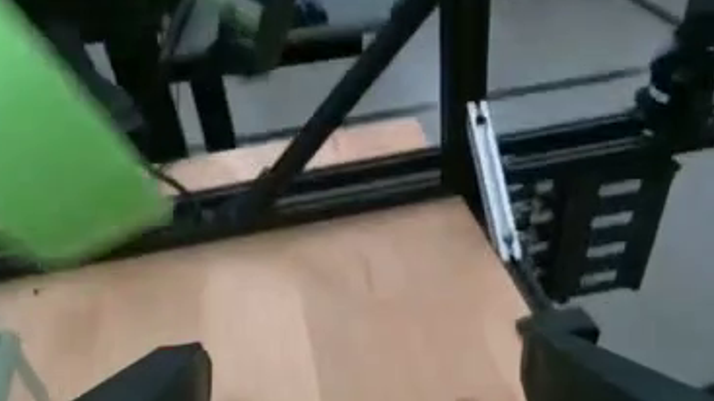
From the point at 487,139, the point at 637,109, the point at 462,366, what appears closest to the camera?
the point at 462,366

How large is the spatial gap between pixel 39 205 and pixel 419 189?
0.518 metres

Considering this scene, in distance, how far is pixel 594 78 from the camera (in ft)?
8.618

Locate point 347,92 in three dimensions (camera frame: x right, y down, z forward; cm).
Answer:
(-1.0, -9.9, 59.2)

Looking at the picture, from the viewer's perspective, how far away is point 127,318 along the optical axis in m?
0.556

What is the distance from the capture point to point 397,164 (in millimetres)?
692

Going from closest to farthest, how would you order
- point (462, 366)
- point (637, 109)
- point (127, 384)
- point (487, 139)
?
1. point (127, 384)
2. point (462, 366)
3. point (487, 139)
4. point (637, 109)

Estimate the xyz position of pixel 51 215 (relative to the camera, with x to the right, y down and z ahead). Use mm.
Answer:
(-84, 4, 167)

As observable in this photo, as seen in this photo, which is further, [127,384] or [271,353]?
[271,353]

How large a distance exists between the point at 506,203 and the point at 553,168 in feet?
0.387

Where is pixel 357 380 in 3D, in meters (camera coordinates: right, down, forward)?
(-0.001, 0.140, 0.482)

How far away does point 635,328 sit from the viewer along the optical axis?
161.1 centimetres

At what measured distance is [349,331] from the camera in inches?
20.65

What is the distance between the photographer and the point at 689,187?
6.764 feet

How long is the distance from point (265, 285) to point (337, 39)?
44.6cm

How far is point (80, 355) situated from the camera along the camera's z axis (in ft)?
1.710

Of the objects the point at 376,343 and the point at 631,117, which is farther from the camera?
the point at 631,117

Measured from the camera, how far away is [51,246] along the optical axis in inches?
6.84

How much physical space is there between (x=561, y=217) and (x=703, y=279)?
125.6 centimetres

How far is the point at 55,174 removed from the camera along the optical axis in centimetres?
16.2

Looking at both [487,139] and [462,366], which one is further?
[487,139]

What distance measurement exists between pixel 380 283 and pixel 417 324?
2.33 inches
